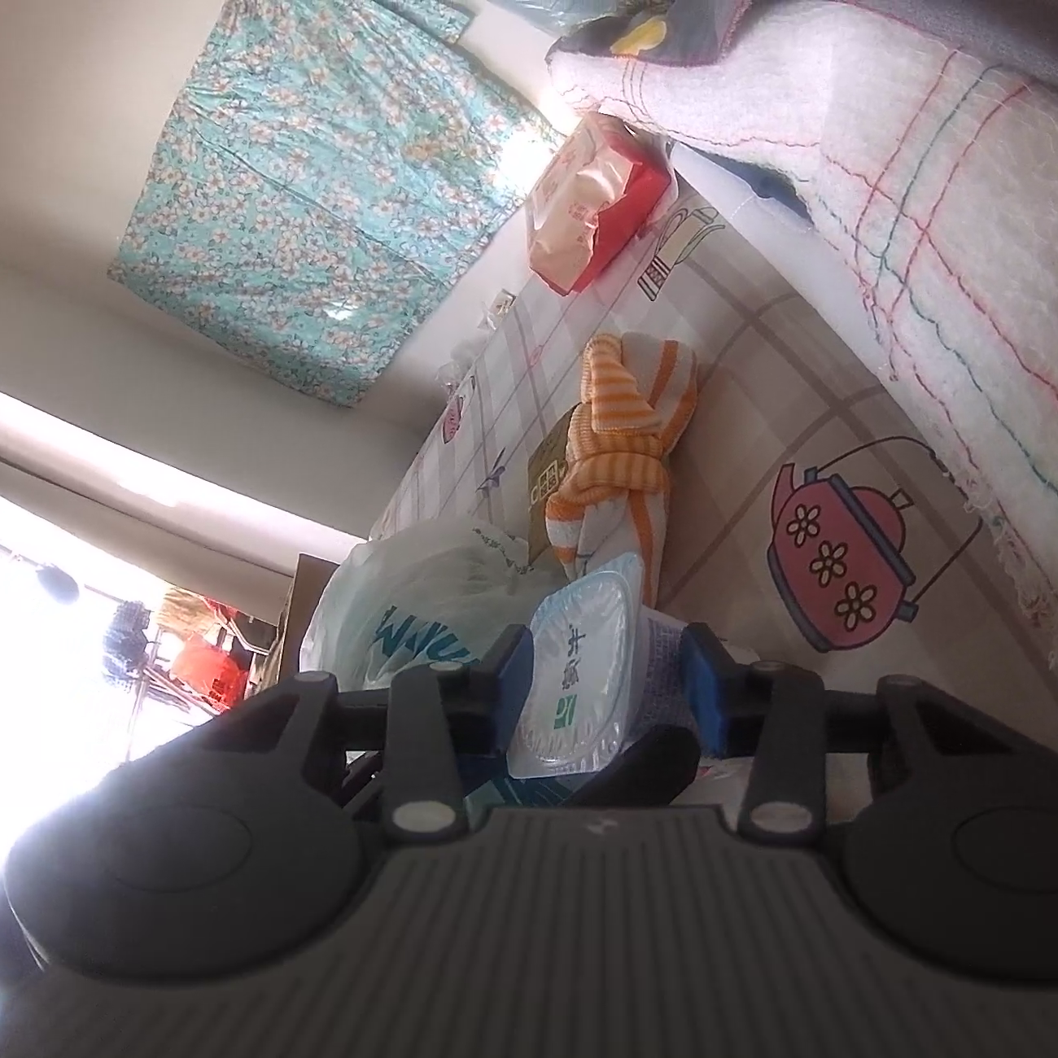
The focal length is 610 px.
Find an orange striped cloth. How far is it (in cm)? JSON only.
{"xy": [636, 405], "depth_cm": 24.0}
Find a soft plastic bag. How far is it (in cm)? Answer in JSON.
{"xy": [433, 592], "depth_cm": 27.3}
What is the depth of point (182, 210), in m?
1.49
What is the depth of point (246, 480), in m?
1.64
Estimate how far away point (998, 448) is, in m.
0.10
